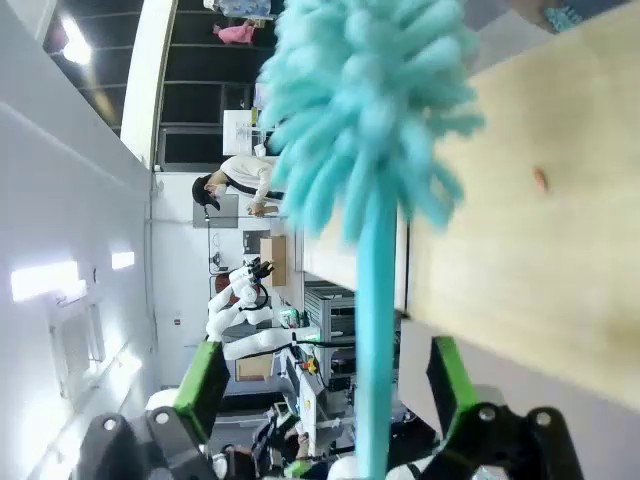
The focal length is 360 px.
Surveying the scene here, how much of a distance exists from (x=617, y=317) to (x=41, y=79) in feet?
9.785

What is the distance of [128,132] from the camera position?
495.7 centimetres

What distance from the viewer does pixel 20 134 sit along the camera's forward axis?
174.5 cm

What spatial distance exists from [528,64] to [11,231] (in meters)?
2.653

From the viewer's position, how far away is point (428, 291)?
12.19 inches

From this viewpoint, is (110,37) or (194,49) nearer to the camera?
(110,37)

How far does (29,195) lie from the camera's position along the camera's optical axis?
6.441 feet

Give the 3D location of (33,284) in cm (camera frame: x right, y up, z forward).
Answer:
(-202.6, -26.9, 196.9)

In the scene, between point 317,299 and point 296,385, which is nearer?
point 317,299

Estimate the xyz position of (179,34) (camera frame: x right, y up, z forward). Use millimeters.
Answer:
(-2430, 3648, 5149)

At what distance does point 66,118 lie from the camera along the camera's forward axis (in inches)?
93.24

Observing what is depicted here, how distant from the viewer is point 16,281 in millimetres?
1731

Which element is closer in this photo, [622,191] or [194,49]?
[622,191]

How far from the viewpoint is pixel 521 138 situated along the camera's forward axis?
0.203 metres

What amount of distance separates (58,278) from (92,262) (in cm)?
90.2

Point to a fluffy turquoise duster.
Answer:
[370, 111]

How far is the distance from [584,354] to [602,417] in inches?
16.62

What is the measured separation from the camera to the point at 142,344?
5.093 meters
